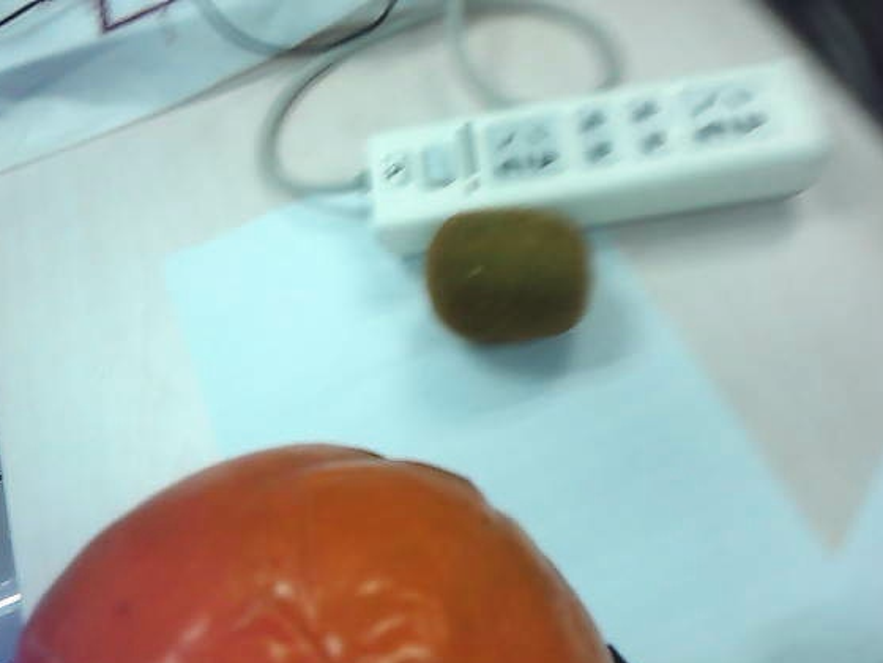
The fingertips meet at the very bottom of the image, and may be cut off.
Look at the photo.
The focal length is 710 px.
### After going 0.1 m forward, am I still short of the kiwi located at (506,269)?
yes

### From the gripper's perspective, how far above or below its aim is the white power strip located at (724,138) (metres)?
up by 0.007 m

### How far to the left or right of where the gripper is pointing is the white power strip located at (724,138) (metres)?
right by 0.142 m

### what depth is the white power strip located at (724,138) at
[metres]
approx. 0.309 m

